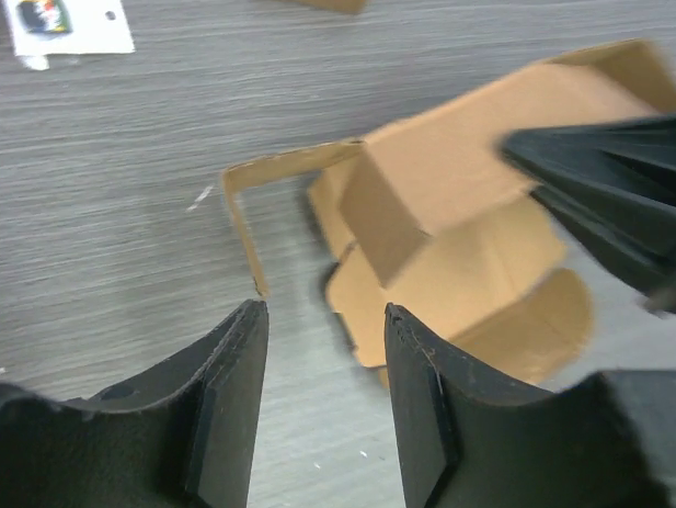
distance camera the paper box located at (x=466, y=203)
18.1 centimeters or so.
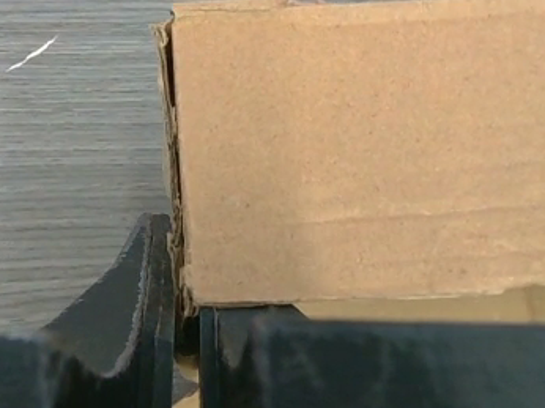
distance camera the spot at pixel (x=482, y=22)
11.5 centimeters or so.
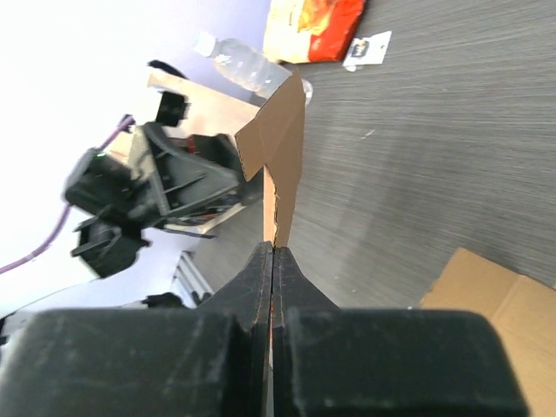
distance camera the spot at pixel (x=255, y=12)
83.0 centimeters or so.
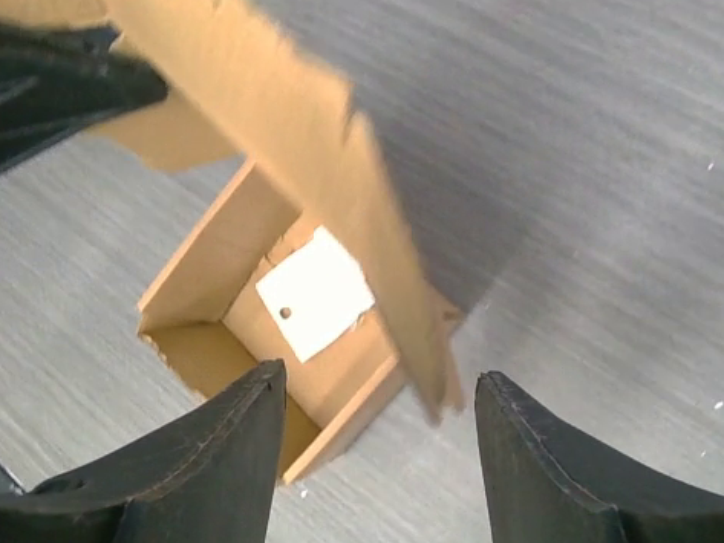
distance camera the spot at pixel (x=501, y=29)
30.5 centimeters or so.
